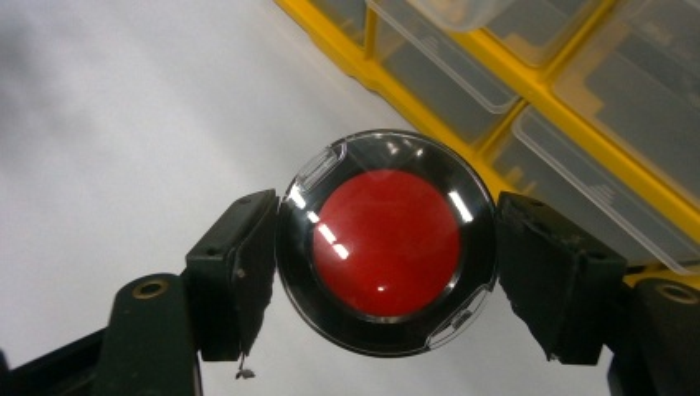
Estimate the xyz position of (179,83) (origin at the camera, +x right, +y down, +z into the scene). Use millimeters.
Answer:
(-151, -103, 317)

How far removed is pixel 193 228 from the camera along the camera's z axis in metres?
0.28

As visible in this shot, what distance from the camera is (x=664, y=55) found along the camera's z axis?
13.1 cm

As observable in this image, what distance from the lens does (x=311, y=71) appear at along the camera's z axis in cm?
32.1

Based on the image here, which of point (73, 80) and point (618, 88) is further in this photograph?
point (73, 80)

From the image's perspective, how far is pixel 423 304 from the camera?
8.5 centimetres

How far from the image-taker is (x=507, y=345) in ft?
0.84

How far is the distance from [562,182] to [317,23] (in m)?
0.23

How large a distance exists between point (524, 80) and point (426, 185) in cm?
13.0

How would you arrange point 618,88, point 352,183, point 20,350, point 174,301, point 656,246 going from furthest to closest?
point 20,350 > point 656,246 > point 618,88 > point 352,183 > point 174,301

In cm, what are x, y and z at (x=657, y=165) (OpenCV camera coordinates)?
(13.8, -1.5, 15.9)

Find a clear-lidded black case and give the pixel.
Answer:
(385, 243)

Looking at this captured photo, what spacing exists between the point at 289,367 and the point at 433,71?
22.7cm

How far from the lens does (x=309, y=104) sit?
1.022 ft

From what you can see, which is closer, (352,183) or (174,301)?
(174,301)

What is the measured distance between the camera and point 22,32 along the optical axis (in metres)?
0.33

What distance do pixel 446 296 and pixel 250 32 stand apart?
32.7 cm

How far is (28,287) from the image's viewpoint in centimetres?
26.2
